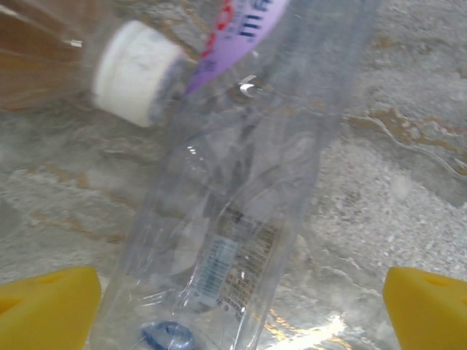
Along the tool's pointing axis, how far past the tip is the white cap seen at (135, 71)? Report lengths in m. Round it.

0.02 m

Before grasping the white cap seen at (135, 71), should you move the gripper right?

no

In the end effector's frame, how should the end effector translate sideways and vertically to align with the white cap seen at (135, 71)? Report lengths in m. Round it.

0.03 m to the left; 0.06 m up

